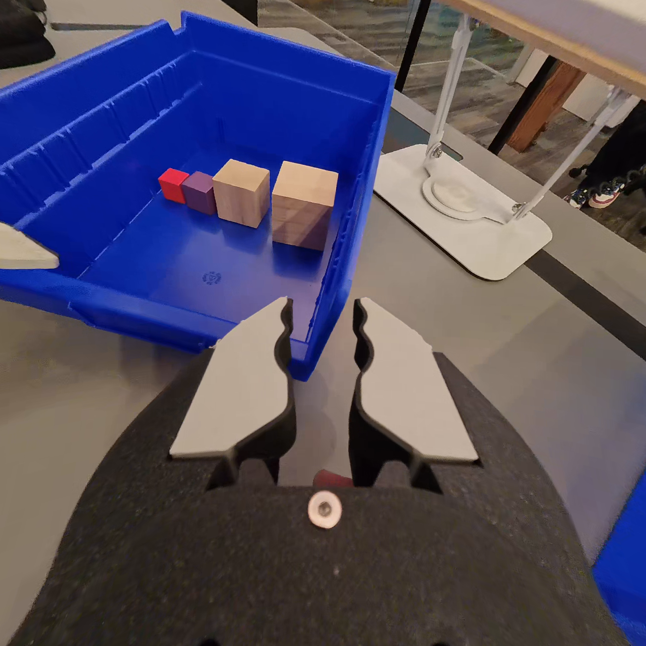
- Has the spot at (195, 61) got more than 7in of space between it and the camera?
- yes
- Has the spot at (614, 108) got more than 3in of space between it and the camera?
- yes
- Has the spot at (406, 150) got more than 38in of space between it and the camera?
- no
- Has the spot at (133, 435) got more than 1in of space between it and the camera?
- yes
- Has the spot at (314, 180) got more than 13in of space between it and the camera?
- no
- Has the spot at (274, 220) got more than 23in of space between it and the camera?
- no
